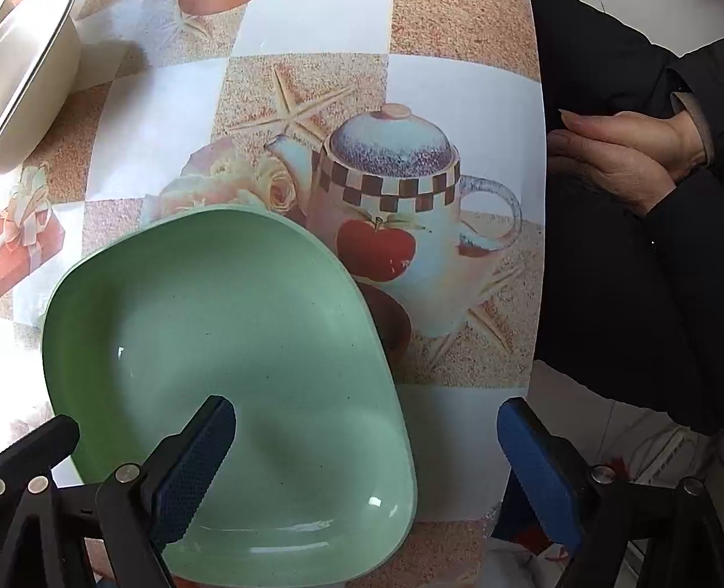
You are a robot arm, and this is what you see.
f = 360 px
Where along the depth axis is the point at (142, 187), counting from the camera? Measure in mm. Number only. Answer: 131
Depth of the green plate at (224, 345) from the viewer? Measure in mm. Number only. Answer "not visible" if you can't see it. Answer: 131
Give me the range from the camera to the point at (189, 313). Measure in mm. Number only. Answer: 130
